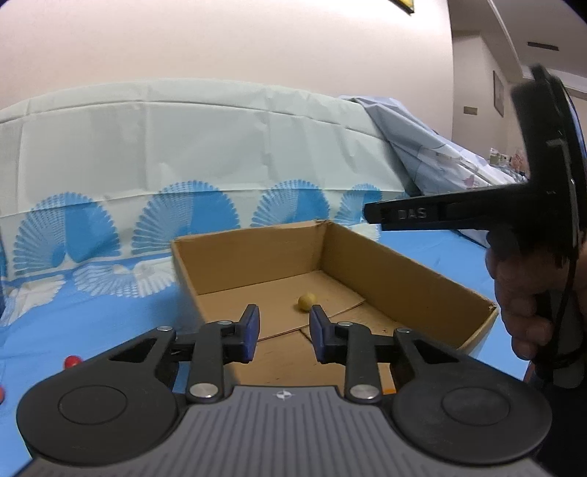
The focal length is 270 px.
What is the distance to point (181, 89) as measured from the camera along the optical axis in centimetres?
55.0

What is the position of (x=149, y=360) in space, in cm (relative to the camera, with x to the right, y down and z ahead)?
(-4.1, 3.4, 7.0)

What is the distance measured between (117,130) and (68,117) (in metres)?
0.130

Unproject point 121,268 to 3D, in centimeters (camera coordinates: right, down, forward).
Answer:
(-36.1, 5.1, 51.9)

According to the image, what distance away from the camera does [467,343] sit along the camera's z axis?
0.629ft

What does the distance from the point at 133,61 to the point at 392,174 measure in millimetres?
1004

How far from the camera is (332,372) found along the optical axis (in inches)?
12.02

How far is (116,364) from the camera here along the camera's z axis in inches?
2.48

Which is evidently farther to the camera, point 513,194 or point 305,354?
point 305,354

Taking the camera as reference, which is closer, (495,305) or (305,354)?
(495,305)

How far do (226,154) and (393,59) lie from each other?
1.132m

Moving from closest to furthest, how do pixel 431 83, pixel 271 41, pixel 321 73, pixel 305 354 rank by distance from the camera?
pixel 305 354 → pixel 271 41 → pixel 321 73 → pixel 431 83

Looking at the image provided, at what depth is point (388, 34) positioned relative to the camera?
1042 millimetres

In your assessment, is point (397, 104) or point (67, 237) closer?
point (67, 237)

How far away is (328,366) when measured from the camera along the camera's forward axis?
0.315 m

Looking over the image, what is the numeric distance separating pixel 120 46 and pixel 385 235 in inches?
39.45

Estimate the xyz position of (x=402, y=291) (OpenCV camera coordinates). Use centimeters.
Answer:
(17.3, 6.9, 37.9)

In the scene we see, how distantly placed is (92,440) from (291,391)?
0.161 feet

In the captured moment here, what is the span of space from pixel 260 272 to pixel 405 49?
1.519 meters

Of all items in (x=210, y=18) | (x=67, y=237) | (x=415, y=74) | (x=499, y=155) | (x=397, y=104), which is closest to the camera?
(x=67, y=237)

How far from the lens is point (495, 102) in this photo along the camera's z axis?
7.401 feet

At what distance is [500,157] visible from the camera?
94.94 inches

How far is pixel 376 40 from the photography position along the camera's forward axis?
39.81 inches
